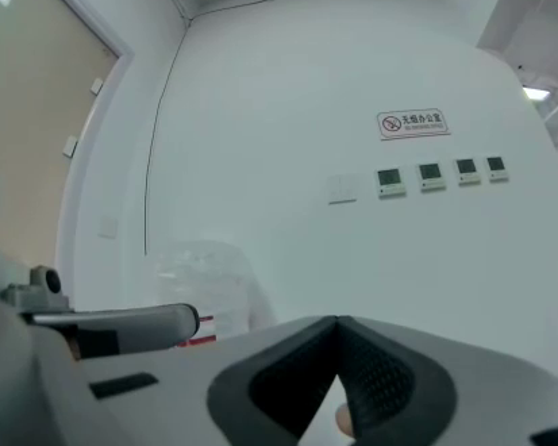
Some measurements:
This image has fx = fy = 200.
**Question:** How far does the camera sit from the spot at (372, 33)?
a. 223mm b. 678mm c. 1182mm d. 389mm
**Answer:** b.

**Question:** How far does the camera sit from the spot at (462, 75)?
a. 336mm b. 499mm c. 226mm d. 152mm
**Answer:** b.

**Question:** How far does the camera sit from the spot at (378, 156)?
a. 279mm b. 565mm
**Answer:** b.

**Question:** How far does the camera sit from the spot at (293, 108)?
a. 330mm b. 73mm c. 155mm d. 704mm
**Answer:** d.

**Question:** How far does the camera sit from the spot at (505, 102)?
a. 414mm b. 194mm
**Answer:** a.

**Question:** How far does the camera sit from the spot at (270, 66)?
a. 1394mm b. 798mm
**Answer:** b.

